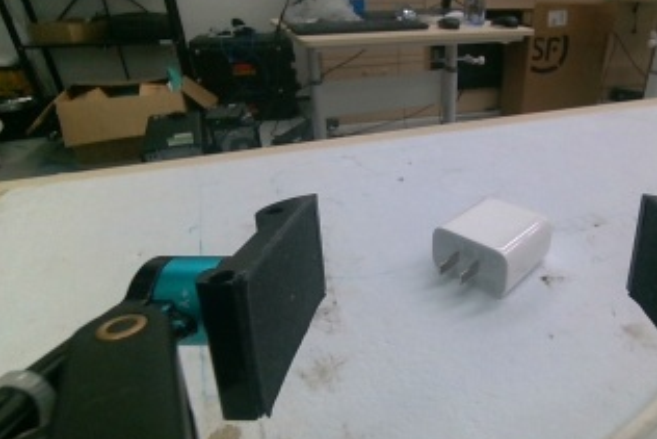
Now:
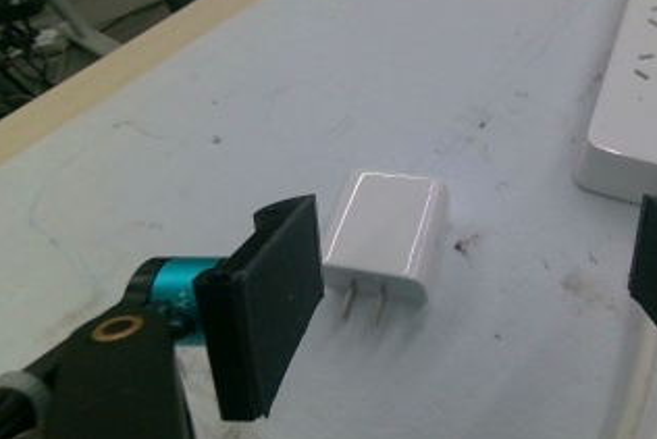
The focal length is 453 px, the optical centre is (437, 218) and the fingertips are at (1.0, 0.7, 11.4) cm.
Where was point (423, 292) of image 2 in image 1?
[505, 274]
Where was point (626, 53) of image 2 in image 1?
out of view
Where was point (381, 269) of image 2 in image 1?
[483, 242]
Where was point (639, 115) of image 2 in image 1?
out of view
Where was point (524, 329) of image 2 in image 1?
[576, 341]
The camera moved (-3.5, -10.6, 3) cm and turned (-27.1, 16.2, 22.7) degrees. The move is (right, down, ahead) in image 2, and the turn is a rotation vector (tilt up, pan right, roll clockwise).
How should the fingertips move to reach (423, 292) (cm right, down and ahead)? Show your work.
Same point in image 1: (505, 274)
Lens distortion: small
With the camera's turn undone = (505, 274) rotated by (27.1, -16.2, -22.7) degrees = (350, 51)
Disparity in y = 51 − 292 = -241 px
Pixels from centre = 51 − 218 = -167 px
Depth = (focal length × move down − pixels from centre × move ahead) / disparity = (453 × (-10.6) − (-167) × 3) / (-241) = (-4801.8 − (-501)) / (-241) = -4300.8 / (-241) = 17.8 cm
Right of the camera = (x − centre x) × depth / focal length = (423 − 437) × 17.8 / 453 = -0.6 cm
Down from the camera = (y − centre y) × depth / focal length = (292 − 218) × 17.8 / 453 = 2.9 cm
From the fingertips = (right, down, depth) − fingertips = (-0.6, 2.9, 17.8) − (1.0, 0.7, 11.4) = (-1.6, 2.2, 6.4) cm
Is that point where the fingertips would close? no
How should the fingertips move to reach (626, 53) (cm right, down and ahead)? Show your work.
Same point in image 1: out of view, so can't triangulate
Depth by eye ≈ 22.3 cm
Right of the camera = (x − centre x) × depth / focal length = (626 − 437) × 22.3 / 453 = 9.3 cm
Down from the camera = (y − centre y) × depth / focal length = (53 − 218) × 22.3 / 453 = -8.1 cm
From the fingertips = (right, down, depth) − fingertips = (9.3, -8.1, 22.3) − (1.0, 0.7, 11.4) = (8.3, -8.8, 10.9) cm
Is that point where the fingertips would close? no
